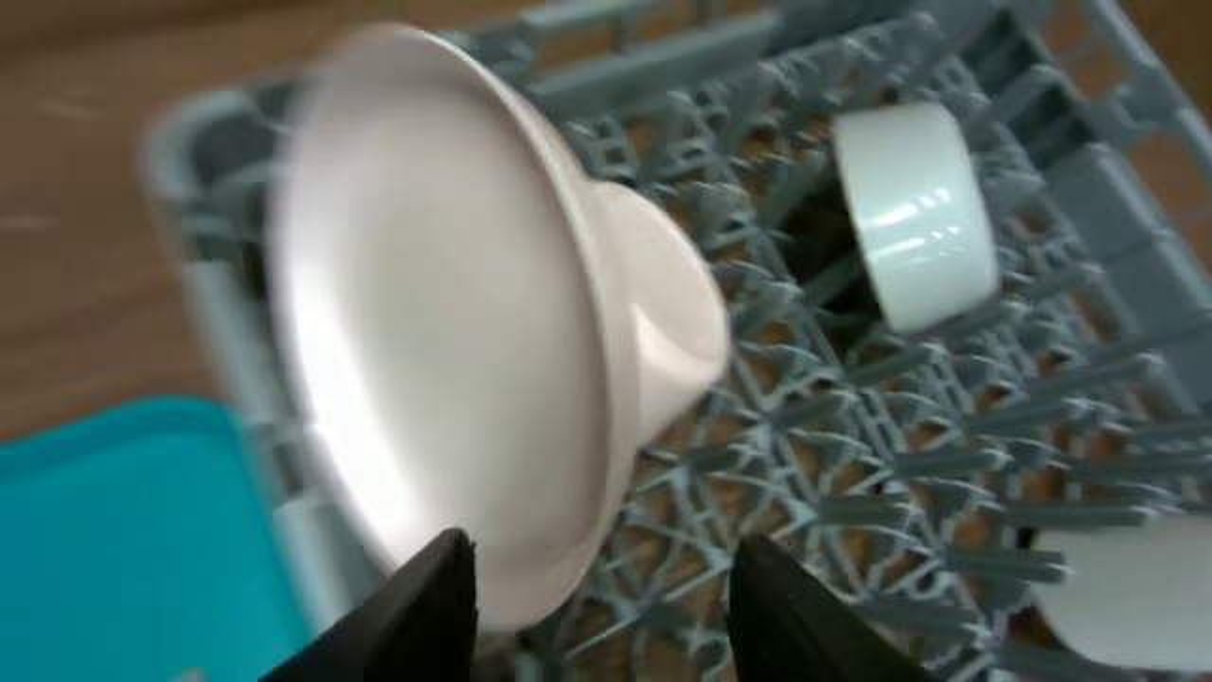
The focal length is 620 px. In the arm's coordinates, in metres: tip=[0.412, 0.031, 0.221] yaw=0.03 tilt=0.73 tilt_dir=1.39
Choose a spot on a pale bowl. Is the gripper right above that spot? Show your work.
Pale bowl: at (455, 324)
Spot straight below the gripper: (547, 541)
Error right in the image ~ -0.030 m
Error up in the image ~ 0.065 m
Image right, in the arm's axes = (cos(yaw), sin(yaw)) = (cos(0.03), sin(0.03)) = (1.000, 0.030)
Image up, in the arm's axes = (-sin(yaw), cos(yaw)) = (-0.030, 1.000)
Move = error right * image right + error up * image up = -0.030 * (1.000, 0.030) + 0.065 * (-0.030, 1.000) = (-0.032, 0.064) m
New position = tip + move = (0.412, 0.031) + (-0.032, 0.064) = (0.380, 0.095) m
Length of the move = sqrt((-0.032)**2 + 0.064**2) = 0.072 m
Lined up (within 0.02 m)? 0.072 >= 0.02, so no
